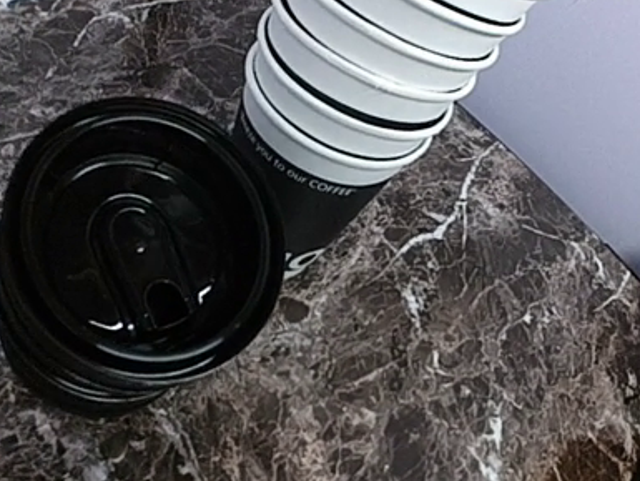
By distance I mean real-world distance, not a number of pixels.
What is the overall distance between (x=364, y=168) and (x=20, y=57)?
0.258 metres

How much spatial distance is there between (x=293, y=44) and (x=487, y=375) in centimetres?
22.7

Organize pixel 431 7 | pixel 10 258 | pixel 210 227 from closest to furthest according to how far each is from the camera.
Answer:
pixel 10 258, pixel 431 7, pixel 210 227

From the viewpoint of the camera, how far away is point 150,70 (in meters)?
0.368

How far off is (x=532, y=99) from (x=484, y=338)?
297 mm

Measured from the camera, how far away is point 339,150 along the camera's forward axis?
21.6 centimetres

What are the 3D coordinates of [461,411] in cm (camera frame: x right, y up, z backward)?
(7.9, -9.5, -30.3)

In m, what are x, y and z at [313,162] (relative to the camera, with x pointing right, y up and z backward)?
(-0.003, 0.030, -0.222)

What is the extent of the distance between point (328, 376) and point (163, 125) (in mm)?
159

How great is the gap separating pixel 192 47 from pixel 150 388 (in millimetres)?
307

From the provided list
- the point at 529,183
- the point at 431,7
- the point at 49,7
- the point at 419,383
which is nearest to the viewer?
the point at 431,7

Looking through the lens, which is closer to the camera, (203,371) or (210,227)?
(203,371)

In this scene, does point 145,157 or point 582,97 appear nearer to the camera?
point 145,157

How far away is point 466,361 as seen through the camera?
1.069 feet

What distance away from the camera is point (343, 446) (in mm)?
264

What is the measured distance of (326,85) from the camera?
199mm

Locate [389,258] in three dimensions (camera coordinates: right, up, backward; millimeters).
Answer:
(43, -11, -351)

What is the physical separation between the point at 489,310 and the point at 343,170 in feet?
0.606

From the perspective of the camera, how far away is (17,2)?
0.360m

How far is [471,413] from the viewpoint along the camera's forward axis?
30.4 centimetres

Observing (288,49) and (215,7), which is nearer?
(288,49)

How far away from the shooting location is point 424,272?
14.03 inches

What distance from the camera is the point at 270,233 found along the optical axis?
0.611ft
